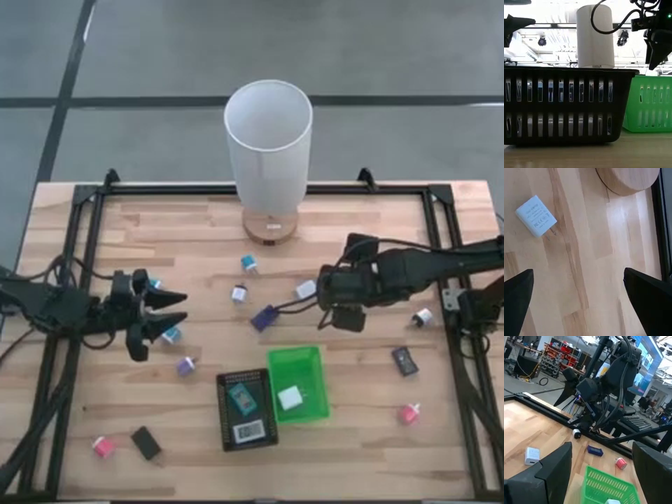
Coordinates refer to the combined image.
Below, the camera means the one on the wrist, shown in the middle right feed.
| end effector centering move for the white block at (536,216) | left 0.053 m, up 0.028 m |
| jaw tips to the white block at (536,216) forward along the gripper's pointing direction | 0.111 m |
